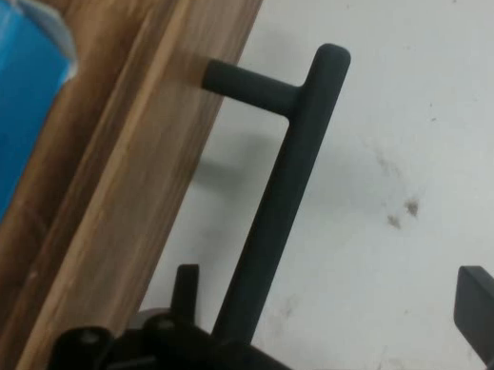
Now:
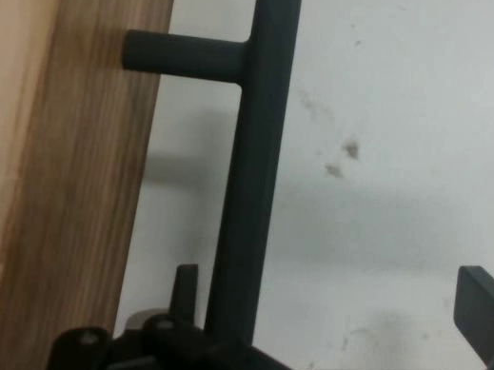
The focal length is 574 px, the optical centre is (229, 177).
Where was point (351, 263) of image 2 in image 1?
[394, 303]
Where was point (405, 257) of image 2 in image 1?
[441, 307]
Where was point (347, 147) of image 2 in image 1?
[409, 205]
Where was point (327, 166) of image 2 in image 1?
[389, 217]
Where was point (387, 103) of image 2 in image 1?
[449, 174]
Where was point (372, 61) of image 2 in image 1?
[443, 137]
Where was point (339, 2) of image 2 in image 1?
[423, 82]
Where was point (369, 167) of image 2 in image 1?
[424, 225]
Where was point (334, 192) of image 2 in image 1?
[390, 240]
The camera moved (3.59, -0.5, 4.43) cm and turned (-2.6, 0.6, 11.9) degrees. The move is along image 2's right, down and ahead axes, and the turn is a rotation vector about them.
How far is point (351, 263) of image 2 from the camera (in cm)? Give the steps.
In image 1: (394, 303)
Lens distortion: small
Without the rotation = (394, 303) rotated by (2.6, -0.6, -11.9) degrees = (406, 240)
Disparity in x = 406 - 351 = 55 px
Pixels from centre = 406 - 229 = 177 px
Depth = (focal length * move right - pixels from centre * move ahead) / disparity = (574 * 3.59 - 177 * 4.43) / 55 = (2060.66 - 784.11) / 55 = 1276.55 / 55 = 23.2 cm
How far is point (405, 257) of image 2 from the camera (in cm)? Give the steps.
In image 1: (441, 307)
Lens distortion: small
Without the rotation = (441, 307) rotated by (2.6, -0.6, -11.9) degrees = (452, 234)
Disparity in x = 452 - 405 = 47 px
Pixels from centre = 452 - 229 = 223 px
Depth = (focal length * move right - pixels from centre * move ahead) / disparity = (574 * 3.59 - 223 * 4.43) / 47 = (2060.66 - 987.89) / 47 = 1072.77 / 47 = 22.8 cm
